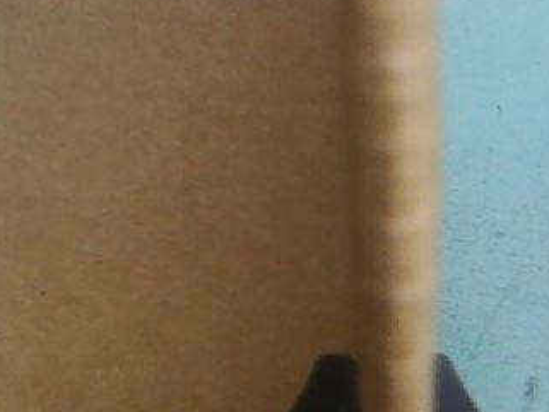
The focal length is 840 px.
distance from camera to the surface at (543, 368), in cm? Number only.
39.2
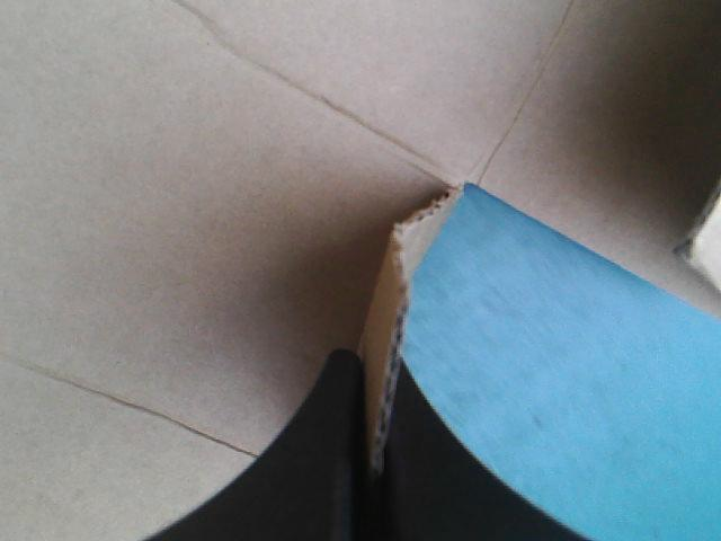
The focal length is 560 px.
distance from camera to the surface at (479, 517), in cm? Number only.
6.4
